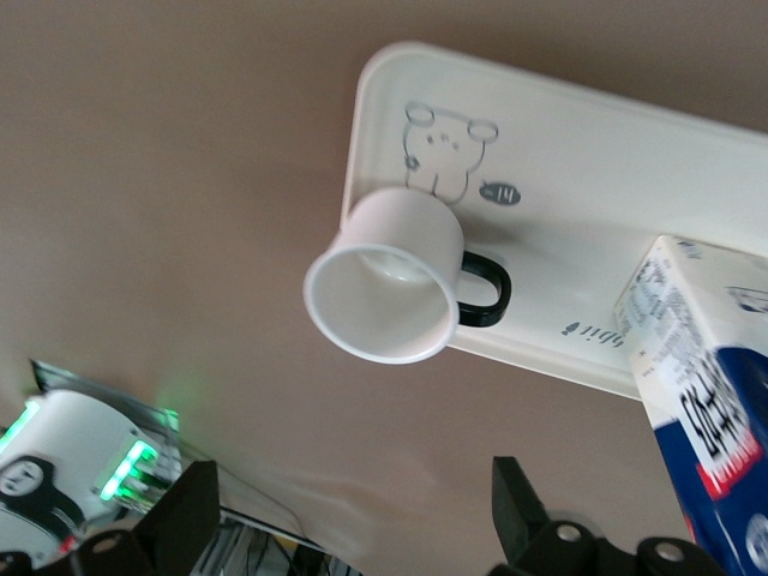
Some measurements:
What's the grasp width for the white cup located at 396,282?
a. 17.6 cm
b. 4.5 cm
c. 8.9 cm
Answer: c
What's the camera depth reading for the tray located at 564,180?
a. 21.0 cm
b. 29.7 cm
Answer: b
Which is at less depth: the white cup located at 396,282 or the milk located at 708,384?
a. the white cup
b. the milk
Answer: b
